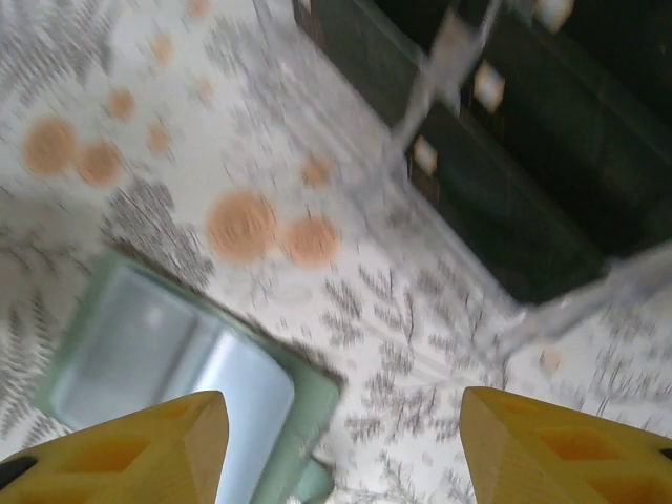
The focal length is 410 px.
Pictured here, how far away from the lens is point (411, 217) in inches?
8.40

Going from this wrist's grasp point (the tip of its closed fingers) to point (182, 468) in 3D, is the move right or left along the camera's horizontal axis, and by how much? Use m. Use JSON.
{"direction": "left", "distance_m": 0.028}

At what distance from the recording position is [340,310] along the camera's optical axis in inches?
8.50

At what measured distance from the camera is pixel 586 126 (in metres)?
0.130

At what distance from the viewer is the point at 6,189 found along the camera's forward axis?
267 mm

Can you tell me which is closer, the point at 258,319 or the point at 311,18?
the point at 311,18

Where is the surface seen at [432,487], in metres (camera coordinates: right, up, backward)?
(0.045, -0.115, -0.198)

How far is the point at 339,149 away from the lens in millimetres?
225

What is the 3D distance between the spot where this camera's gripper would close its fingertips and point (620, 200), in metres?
0.110

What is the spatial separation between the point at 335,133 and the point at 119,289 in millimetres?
150

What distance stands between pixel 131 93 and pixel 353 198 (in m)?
0.159

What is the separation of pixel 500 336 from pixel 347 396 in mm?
82

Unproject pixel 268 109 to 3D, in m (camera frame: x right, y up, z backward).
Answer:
(-0.041, 0.082, -0.236)

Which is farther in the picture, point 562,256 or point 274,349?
point 274,349

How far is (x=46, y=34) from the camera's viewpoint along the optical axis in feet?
0.897

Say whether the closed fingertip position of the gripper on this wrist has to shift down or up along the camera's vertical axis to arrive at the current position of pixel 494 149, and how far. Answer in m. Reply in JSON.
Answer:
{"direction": "up", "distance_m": 0.072}

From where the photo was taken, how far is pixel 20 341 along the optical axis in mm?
253

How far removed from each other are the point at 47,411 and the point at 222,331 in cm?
12.0

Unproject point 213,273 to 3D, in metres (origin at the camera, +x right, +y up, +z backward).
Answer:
(-0.071, -0.012, -0.232)

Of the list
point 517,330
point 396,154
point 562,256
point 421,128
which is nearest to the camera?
point 562,256

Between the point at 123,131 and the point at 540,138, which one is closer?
the point at 540,138

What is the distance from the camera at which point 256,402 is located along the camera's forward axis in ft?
0.688

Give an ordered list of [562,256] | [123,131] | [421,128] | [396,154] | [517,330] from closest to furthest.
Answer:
[562,256]
[421,128]
[517,330]
[396,154]
[123,131]

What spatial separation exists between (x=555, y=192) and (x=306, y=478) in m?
0.179

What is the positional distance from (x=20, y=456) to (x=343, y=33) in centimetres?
18.0

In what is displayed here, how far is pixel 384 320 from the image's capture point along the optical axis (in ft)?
0.692

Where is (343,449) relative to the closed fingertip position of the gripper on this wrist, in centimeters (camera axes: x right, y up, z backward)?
(0.1, -6.6, -11.5)
